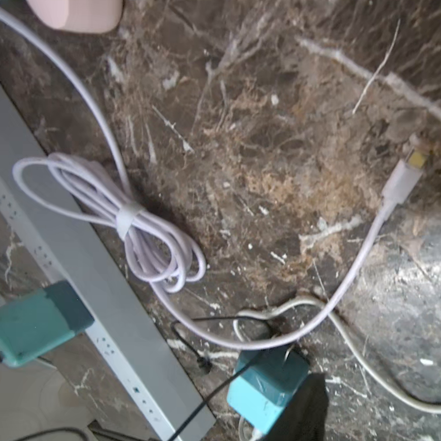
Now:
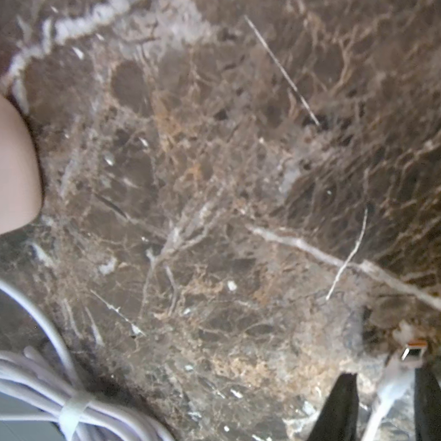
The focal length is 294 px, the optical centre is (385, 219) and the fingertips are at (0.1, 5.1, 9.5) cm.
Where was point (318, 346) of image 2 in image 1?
[339, 161]
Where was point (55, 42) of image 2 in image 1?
out of view
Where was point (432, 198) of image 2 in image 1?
out of view
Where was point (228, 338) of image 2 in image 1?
[264, 153]
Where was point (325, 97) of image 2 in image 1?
out of view
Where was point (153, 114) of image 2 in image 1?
out of view
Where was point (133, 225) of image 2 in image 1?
[198, 37]
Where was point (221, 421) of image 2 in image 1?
[247, 238]
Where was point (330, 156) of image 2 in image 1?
out of view
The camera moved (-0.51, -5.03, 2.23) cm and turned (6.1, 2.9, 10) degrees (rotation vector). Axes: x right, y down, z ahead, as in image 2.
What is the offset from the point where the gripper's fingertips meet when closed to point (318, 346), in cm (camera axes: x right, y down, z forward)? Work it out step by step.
Same point in image 1: (339, 161)
Lens distortion: small, but non-square pixels can throw off triangulation
Estimated depth ≈ 11.1 cm
Right of the camera ≈ -2.5 cm
Down from the camera ≈ 4.5 cm
From the fingertips = (right, down, depth) - fingertips = (-2.5, 4.5, 11.1) - (0.1, 5.1, 9.5) = (-2.6, -0.6, 1.6) cm
Between the fingers? no
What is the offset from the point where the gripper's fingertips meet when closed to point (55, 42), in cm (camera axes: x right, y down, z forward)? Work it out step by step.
Same point in image 1: out of view, so can't triangulate
Estimated depth ≈ 10.0 cm
Right of the camera ≈ -11.2 cm
Down from the camera ≈ -5.6 cm
From the fingertips = (right, down, depth) - fingertips = (-11.2, -5.6, 10.0) - (0.1, 5.1, 9.5) = (-11.3, -10.7, 0.5) cm
Between the fingers? no
